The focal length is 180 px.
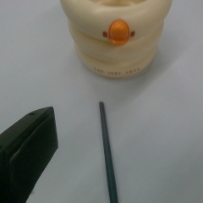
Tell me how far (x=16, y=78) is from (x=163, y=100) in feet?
0.60

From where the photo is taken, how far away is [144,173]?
0.19 m

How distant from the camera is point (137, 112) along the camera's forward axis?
21.0cm

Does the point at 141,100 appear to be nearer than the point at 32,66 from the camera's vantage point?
Yes

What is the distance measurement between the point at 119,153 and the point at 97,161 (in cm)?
2.4

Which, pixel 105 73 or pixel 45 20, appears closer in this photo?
pixel 105 73

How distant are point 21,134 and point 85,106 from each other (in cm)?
14.6

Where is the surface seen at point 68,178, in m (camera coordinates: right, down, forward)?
(-0.033, 0.079, 0.191)

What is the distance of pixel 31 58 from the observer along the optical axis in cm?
24.8

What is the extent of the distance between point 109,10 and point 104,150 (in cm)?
13.5

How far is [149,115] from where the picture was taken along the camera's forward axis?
0.683 ft

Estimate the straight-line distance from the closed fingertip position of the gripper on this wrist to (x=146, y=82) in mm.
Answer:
121

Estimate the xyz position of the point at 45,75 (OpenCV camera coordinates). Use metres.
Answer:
(-0.068, -0.032, 0.237)

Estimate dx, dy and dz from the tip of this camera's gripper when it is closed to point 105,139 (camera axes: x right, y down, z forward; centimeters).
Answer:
(-1.8, 3.4, 8.9)

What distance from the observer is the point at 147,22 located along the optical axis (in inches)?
5.85

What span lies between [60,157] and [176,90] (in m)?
0.15

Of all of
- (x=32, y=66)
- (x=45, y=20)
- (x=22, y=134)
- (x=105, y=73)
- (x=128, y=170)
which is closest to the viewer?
(x=22, y=134)

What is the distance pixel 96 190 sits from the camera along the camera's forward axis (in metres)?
0.18

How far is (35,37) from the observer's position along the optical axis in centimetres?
26.0

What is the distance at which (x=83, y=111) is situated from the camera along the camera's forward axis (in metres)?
0.22

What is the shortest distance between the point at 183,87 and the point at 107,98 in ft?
0.31

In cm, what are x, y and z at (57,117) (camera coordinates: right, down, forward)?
(-5.0, 1.8, 21.6)

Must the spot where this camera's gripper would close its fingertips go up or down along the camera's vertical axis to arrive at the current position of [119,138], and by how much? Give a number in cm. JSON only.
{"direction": "down", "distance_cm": 3.3}

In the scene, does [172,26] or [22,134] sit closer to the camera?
[22,134]

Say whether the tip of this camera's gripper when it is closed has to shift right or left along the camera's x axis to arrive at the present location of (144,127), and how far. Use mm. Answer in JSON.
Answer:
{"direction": "right", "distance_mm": 26}

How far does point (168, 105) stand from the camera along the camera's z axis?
211 millimetres

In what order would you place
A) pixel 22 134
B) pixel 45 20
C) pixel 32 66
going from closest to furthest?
pixel 22 134 < pixel 32 66 < pixel 45 20
